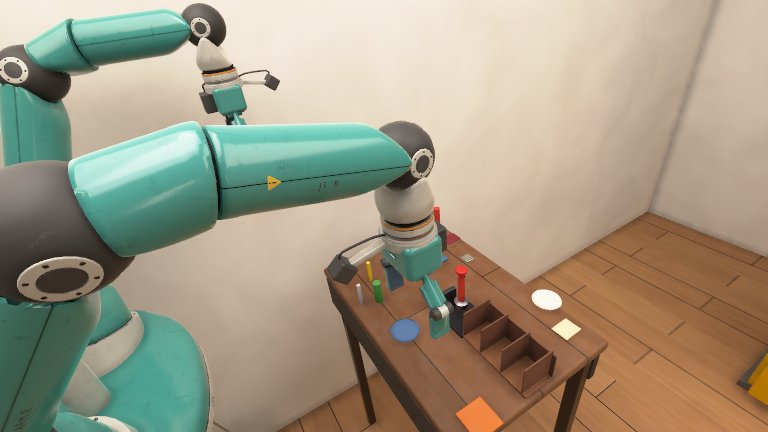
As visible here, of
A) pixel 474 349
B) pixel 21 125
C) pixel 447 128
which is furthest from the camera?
pixel 447 128

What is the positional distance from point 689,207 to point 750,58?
0.847m

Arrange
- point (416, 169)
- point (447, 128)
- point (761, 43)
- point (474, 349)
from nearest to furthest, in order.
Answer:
point (416, 169), point (474, 349), point (447, 128), point (761, 43)

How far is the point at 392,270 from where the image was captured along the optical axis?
530mm

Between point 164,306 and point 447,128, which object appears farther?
point 447,128

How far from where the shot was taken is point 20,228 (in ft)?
0.663

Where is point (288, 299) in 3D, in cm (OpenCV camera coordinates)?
(-32.2, 28.1, 123.0)

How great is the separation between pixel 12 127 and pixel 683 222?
299.1 centimetres

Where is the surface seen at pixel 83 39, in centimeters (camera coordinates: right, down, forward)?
(-48.1, -28.2, 58.5)

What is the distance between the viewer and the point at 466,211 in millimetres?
1506

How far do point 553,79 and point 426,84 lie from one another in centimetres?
61.9

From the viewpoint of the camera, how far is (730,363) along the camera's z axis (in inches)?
59.29

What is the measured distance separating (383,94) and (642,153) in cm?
176.3

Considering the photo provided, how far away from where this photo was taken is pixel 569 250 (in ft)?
6.929

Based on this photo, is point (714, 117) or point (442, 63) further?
point (714, 117)

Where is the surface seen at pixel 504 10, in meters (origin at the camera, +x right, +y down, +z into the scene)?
(0.391, -0.667, 1.186)

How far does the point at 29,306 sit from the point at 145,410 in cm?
48.2

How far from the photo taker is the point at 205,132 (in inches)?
10.34

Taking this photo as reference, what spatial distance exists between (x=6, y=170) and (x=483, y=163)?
4.521 ft

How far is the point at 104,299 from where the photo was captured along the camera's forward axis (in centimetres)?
68.8

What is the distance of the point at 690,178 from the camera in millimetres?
2159

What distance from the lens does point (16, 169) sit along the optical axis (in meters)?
0.218

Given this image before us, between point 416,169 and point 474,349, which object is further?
point 474,349
